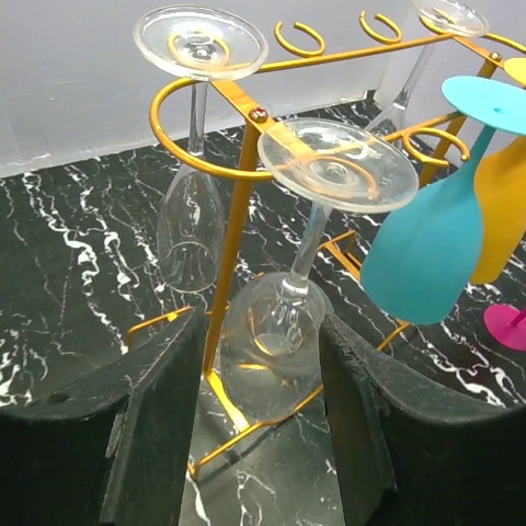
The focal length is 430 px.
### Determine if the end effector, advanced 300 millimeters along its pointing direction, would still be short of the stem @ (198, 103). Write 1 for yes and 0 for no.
0

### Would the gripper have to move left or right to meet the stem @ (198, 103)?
left

